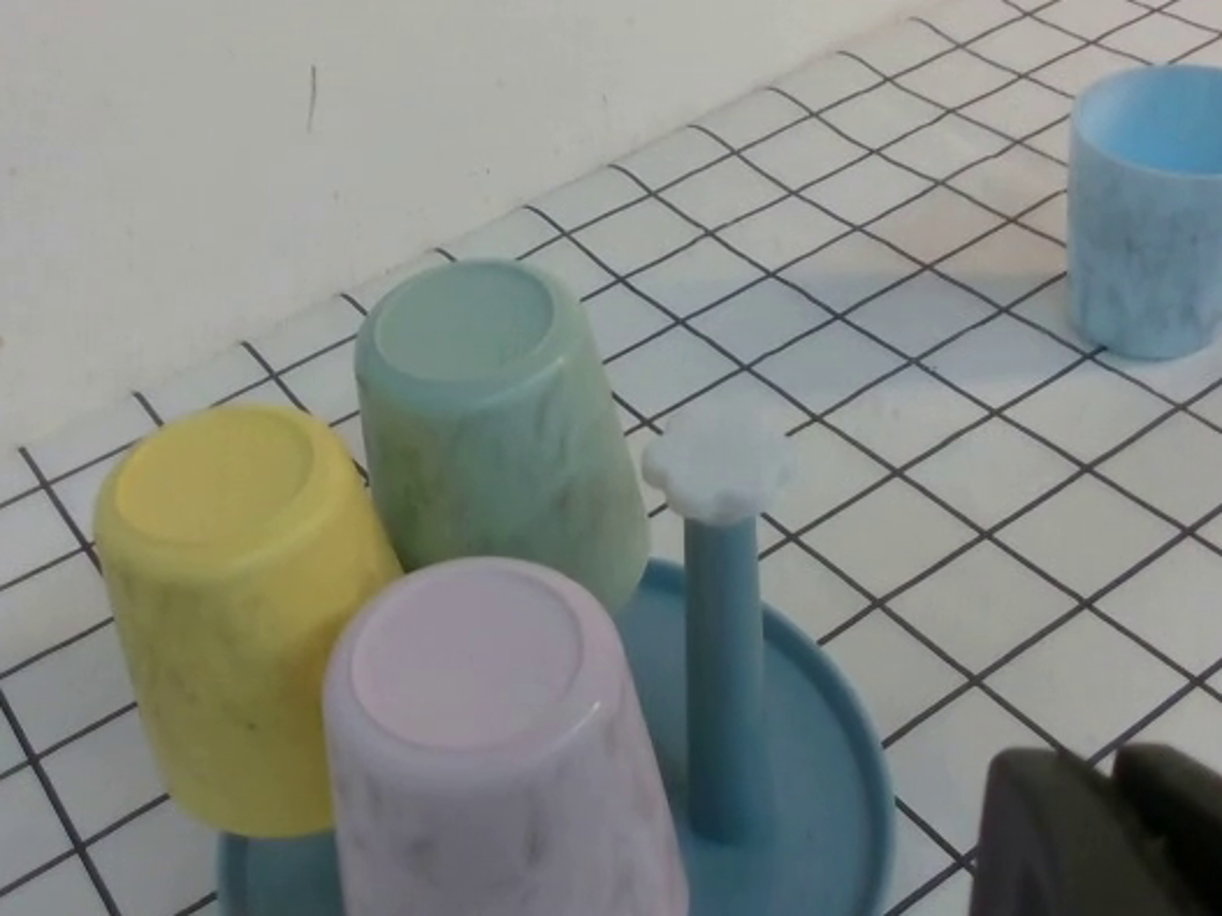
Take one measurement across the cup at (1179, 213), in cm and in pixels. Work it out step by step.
True span ~ 10.7 cm
Edge pixels: (1179, 66), (1179, 355)
Span in pixels = 355 - 66 = 289 px
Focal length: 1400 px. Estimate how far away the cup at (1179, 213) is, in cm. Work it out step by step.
Distance from the camera = focal length * true span / span in pixels = 1400 * 10.7 / 289 = 51.8 cm
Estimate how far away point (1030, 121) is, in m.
0.685
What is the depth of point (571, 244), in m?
0.646
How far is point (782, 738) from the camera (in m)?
0.430
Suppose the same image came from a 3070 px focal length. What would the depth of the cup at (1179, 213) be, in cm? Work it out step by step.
Distance from the camera = focal length * true span / span in pixels = 3070 * 10.7 / 289 = 113.7 cm
